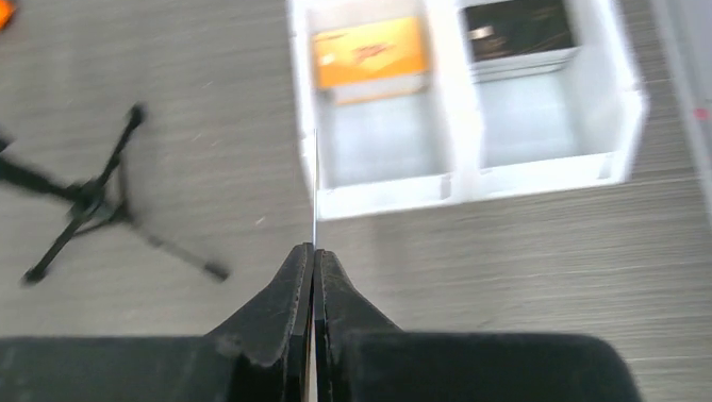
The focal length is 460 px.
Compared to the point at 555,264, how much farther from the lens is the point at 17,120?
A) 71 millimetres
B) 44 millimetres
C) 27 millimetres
A)
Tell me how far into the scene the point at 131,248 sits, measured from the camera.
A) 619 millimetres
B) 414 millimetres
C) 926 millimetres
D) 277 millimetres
B)
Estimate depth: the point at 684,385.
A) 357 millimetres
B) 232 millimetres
A)
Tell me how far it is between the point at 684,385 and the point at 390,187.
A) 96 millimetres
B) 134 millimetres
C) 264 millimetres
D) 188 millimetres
C)
